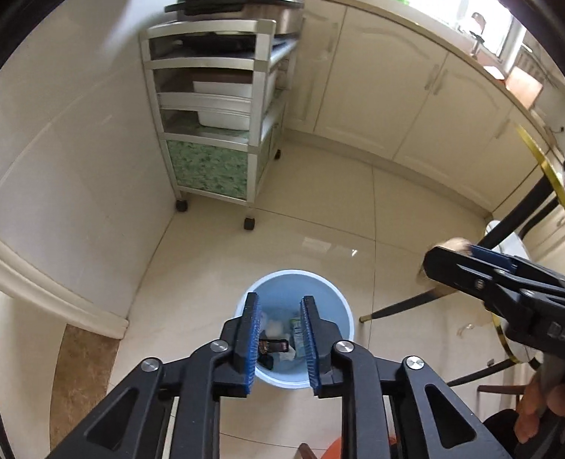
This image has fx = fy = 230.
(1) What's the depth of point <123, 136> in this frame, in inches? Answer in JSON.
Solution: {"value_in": 18.2}
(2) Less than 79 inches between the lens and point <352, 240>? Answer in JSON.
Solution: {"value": true}
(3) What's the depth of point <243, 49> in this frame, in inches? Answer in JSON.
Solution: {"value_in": 16.5}
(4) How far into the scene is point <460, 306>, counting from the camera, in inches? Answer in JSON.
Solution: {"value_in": 33.9}
